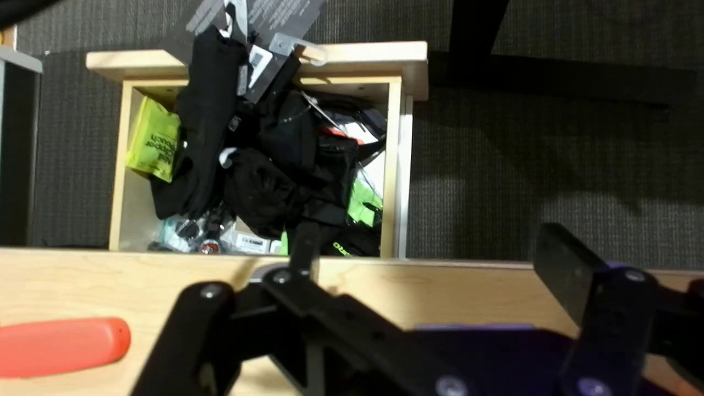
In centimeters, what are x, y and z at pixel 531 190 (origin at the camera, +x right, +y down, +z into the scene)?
(43.9, -2.2, 99.5)

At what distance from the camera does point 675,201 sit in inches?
36.86

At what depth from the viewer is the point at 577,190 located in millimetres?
974

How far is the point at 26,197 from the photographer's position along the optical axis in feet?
3.968

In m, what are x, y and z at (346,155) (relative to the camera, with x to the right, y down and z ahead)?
(-0.007, -0.049, 0.444)

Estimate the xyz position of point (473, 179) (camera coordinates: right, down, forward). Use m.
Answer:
(0.306, -0.051, 1.026)

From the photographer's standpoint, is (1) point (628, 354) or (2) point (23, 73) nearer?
(1) point (628, 354)

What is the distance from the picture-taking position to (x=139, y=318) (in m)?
0.307

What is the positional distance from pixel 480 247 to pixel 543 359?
3.198 feet

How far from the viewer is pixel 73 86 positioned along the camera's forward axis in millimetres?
1216

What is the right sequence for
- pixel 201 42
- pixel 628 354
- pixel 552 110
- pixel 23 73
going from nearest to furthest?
pixel 628 354 < pixel 201 42 < pixel 552 110 < pixel 23 73

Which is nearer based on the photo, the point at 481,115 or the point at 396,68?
the point at 396,68

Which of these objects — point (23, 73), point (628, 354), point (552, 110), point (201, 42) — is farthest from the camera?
point (23, 73)

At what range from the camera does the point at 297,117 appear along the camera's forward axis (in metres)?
0.398

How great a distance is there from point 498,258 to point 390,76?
72.7 centimetres

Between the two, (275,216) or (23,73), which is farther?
(23,73)

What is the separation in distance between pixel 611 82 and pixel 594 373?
1064mm

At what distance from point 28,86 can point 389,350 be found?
152.1 centimetres

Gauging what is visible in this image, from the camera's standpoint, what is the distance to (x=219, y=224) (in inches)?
19.01

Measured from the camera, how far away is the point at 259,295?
0.372 feet

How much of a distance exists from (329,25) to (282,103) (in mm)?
745

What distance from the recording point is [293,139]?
398 mm

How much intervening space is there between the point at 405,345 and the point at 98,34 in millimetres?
1453
